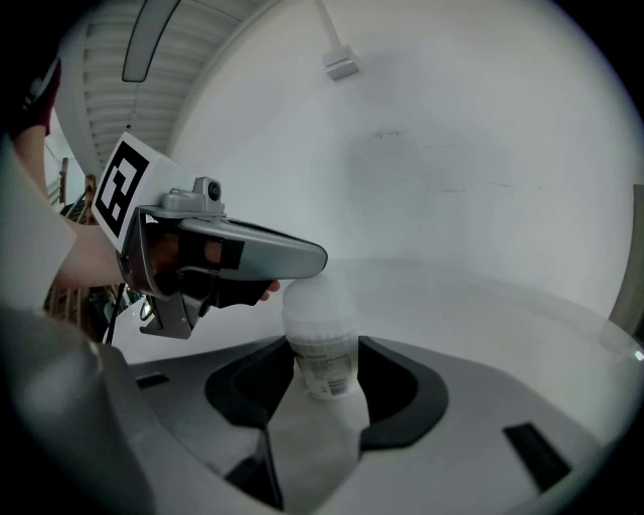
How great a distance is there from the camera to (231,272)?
0.09 m

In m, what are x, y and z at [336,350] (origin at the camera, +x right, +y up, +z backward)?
(0.008, -0.056, -0.085)

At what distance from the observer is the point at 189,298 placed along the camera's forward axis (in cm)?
9.8

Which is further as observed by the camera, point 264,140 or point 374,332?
point 264,140

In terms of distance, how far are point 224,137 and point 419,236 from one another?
957mm

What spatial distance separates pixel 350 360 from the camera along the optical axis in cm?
9.0

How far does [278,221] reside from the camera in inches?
21.14

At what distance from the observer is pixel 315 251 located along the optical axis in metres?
0.12

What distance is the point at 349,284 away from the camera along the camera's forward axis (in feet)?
0.98

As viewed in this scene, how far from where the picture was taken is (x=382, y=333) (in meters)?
0.17

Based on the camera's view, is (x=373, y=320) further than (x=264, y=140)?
No

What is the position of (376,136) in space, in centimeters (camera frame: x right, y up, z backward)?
(12.7, 29.4, -29.0)

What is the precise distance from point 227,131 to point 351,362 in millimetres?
977

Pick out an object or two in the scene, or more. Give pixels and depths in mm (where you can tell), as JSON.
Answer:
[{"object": "container", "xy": [322, 347], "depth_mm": 85}, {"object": "lid", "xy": [314, 297]}]

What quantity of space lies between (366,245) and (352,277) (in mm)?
117

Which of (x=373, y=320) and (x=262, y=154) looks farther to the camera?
(x=262, y=154)

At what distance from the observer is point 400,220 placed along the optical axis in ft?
1.09

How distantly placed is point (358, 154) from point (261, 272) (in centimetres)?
37.8
